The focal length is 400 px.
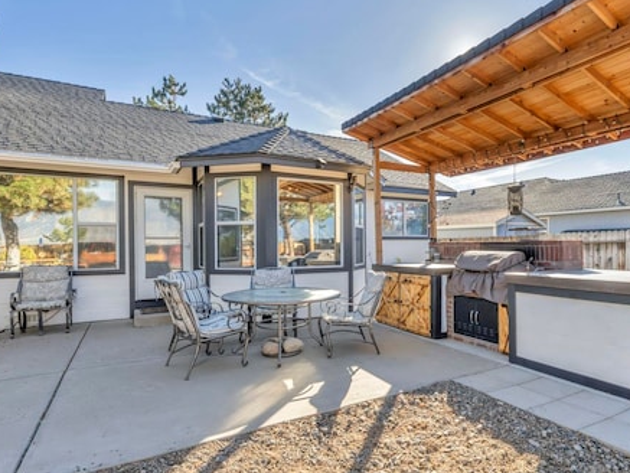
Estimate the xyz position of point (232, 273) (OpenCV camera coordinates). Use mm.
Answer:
(-1294, 613, 6772)

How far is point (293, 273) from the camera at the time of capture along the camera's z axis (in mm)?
6586

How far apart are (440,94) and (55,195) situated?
6354 millimetres

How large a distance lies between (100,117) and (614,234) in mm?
11615

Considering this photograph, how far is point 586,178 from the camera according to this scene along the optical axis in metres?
16.8

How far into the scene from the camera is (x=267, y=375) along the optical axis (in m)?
4.13

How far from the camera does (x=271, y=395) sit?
11.7 feet

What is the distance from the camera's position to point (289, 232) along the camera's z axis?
22.9 feet

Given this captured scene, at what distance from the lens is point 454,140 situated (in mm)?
6094

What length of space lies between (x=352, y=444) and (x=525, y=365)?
2326 millimetres

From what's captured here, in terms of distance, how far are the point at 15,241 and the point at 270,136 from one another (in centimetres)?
436

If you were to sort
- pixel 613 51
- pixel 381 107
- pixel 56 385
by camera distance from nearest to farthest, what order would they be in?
1. pixel 613 51
2. pixel 56 385
3. pixel 381 107

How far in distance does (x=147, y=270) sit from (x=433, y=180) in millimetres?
5473

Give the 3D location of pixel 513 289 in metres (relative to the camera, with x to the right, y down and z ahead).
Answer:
(2.17, 0.57, 4.04)

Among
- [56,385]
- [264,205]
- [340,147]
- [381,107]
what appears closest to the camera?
[56,385]

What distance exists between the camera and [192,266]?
312 inches

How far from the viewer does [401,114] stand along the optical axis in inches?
215

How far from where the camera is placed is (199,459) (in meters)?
2.55

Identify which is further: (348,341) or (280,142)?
(280,142)

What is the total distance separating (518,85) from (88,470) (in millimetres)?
4721

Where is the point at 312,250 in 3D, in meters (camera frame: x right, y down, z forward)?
(-0.01, 0.25, 7.12)

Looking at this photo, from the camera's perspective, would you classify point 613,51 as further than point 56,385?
No

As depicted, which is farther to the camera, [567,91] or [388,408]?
[567,91]
